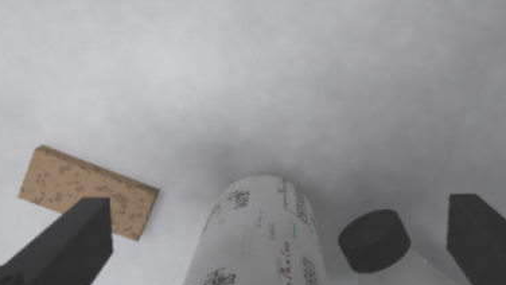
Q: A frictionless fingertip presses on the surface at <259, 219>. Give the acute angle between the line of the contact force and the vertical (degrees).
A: 90
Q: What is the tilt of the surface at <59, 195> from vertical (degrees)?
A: 90
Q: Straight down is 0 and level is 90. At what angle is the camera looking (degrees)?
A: 13
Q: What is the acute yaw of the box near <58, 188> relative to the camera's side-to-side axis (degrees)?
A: 22
